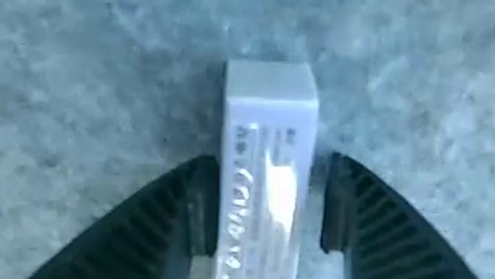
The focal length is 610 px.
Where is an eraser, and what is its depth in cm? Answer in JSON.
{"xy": [267, 222], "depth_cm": 10.1}
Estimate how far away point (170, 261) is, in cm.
9.8
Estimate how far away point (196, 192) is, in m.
0.107
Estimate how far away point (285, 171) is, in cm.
9.7
